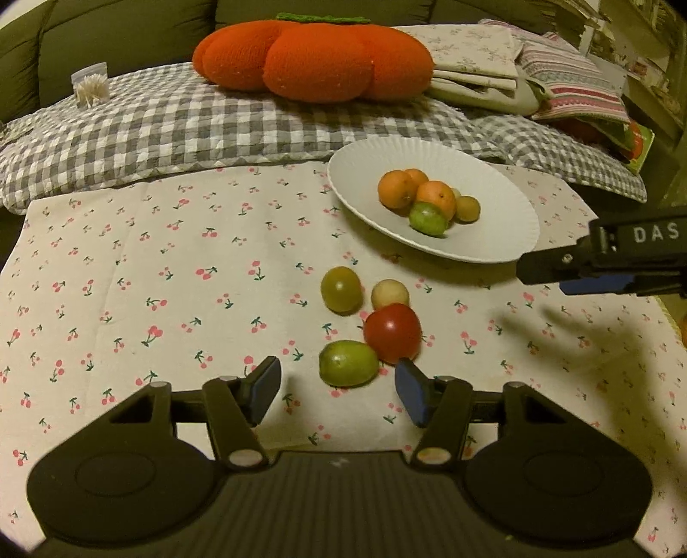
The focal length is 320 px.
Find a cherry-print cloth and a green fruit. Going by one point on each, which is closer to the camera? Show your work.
Cherry-print cloth: pixel (184, 280), depth ≈ 22.9 cm
Green fruit: pixel (347, 363), depth ≈ 17.5 cm
Comparison: 17.5 < 22.9
Closer to the camera: green fruit
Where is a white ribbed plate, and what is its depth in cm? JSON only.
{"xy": [506, 229], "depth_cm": 27.7}
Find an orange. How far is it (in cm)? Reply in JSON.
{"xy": [435, 192], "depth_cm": 27.5}
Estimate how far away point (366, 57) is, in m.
0.308
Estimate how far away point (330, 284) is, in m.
0.214
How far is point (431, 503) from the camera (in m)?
0.046
